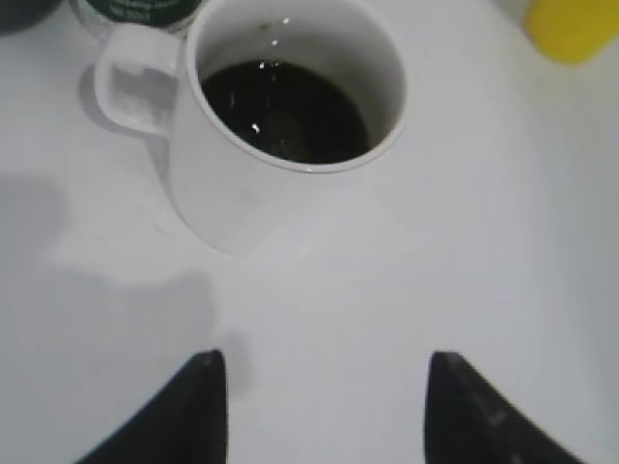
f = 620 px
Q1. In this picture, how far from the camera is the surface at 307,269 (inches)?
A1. Looks like 11.3in.

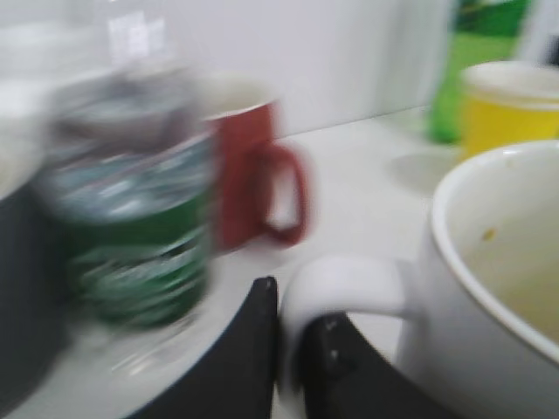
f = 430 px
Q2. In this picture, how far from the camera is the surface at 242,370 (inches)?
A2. Looks like 2.9in.

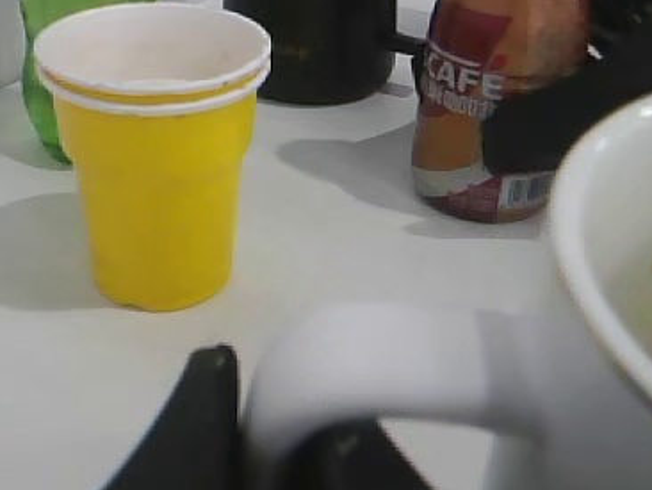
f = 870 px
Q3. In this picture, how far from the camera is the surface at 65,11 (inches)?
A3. Looks like 12.5in.

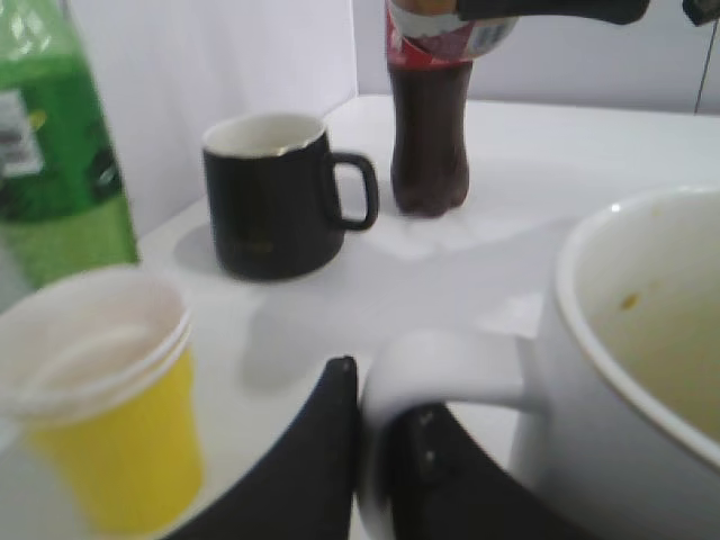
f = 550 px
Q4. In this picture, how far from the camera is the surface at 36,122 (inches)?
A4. Looks like 9.0in.

